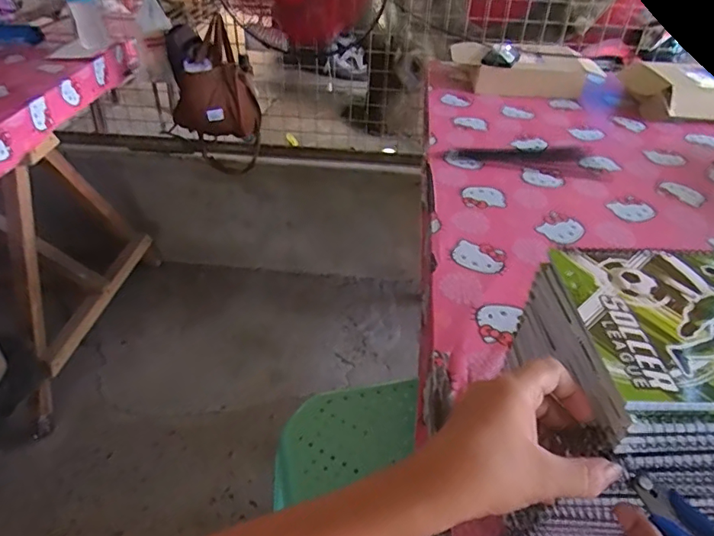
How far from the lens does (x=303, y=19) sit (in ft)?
4.604

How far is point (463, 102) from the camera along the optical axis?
1.155 m

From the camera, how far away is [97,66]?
1284 millimetres

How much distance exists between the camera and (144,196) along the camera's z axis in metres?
1.823

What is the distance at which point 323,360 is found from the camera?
1.657 m

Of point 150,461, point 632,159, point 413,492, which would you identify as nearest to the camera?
point 413,492

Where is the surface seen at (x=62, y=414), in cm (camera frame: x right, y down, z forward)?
(-86.6, 43.1, 148.8)

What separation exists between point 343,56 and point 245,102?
11.91 inches

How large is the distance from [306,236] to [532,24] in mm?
1018

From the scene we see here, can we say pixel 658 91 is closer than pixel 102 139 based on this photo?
Yes

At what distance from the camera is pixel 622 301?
1.158 feet

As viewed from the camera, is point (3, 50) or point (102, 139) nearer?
point (3, 50)

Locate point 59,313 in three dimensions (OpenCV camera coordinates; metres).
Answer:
(-0.850, 0.130, 1.450)

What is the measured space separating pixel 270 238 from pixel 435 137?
103.7 cm

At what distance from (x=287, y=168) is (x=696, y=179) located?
1184 millimetres

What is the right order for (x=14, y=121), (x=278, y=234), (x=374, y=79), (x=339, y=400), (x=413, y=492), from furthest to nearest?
(x=278, y=234) → (x=374, y=79) → (x=14, y=121) → (x=339, y=400) → (x=413, y=492)

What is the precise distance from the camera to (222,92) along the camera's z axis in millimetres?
1385

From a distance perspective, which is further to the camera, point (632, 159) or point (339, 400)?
point (632, 159)

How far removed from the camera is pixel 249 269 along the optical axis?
1.981 metres

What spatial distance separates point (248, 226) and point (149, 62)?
2.118ft

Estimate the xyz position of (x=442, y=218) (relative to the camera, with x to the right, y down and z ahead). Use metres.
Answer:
(0.137, -0.079, 0.814)

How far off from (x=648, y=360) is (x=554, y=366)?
62 mm

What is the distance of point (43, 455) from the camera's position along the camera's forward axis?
4.592 feet
